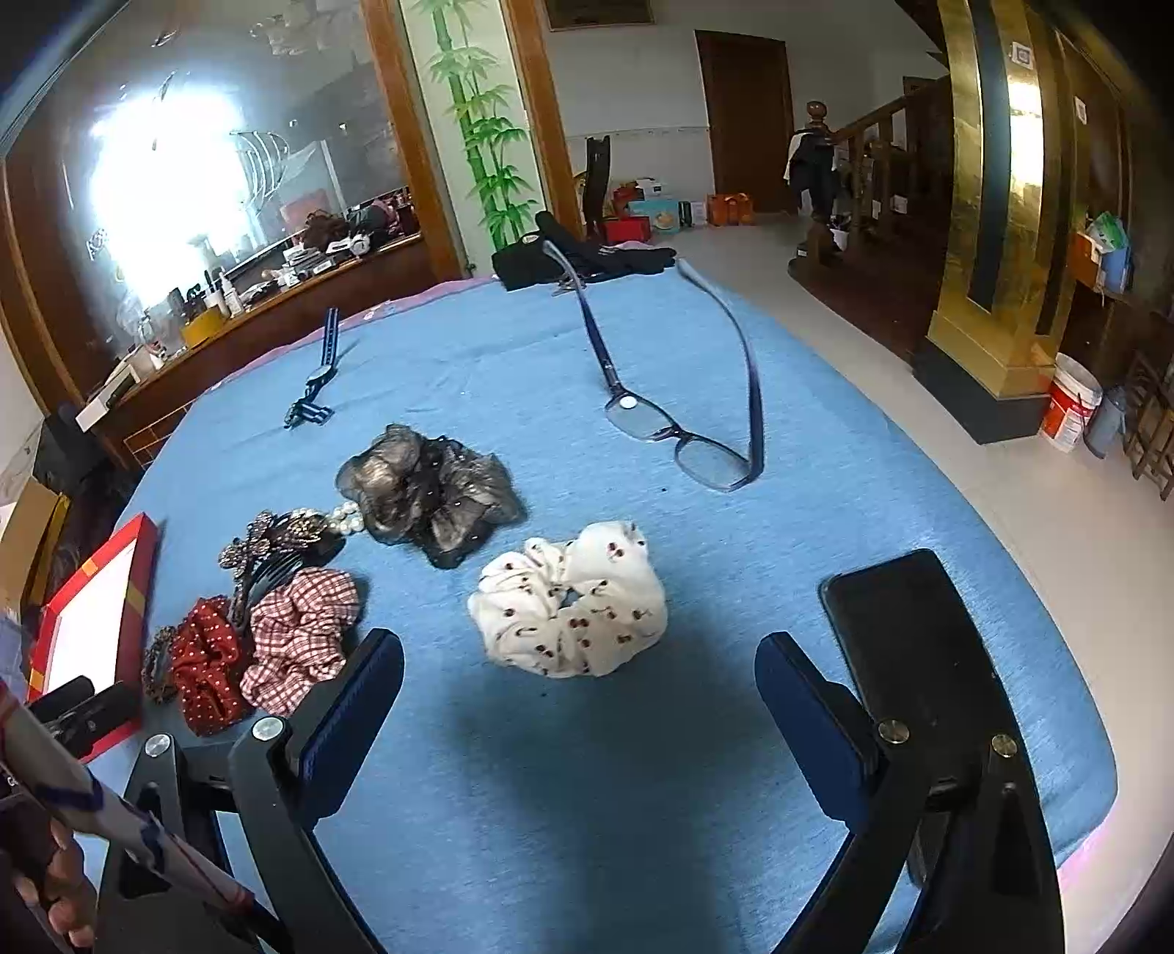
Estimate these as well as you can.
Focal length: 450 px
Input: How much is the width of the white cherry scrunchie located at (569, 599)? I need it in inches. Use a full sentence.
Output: The white cherry scrunchie located at (569, 599) measures 3.3 in across.
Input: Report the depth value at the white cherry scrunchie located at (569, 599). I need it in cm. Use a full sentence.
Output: The camera is separated from the white cherry scrunchie located at (569, 599) by 20.5 cm.
